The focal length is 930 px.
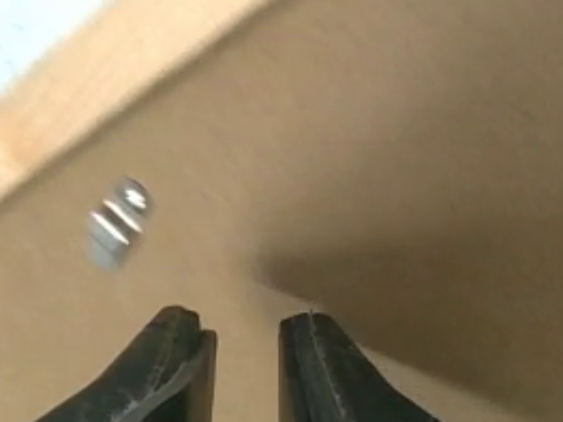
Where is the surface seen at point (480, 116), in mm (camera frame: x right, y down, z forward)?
(27, -13, 128)

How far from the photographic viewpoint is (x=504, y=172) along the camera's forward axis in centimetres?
13.0

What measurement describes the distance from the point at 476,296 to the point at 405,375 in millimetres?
21

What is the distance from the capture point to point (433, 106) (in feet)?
0.430

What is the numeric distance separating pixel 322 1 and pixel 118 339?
88mm

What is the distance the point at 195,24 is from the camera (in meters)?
0.147

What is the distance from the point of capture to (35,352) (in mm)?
208

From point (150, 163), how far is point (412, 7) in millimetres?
58

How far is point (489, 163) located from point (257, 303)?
53 mm

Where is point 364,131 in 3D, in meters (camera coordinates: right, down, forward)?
(0.012, -0.012, 0.138)

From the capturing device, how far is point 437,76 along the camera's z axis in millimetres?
129

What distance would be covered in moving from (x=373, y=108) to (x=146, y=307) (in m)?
0.068

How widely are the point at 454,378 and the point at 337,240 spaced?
2.9 centimetres

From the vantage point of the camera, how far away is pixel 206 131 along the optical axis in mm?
155

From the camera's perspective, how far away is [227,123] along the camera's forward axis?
5.96 inches

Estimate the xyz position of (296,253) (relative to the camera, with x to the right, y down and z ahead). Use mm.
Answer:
(2, 7, 155)

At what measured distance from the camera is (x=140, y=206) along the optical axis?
0.556ft

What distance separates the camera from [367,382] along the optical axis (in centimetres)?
10.7
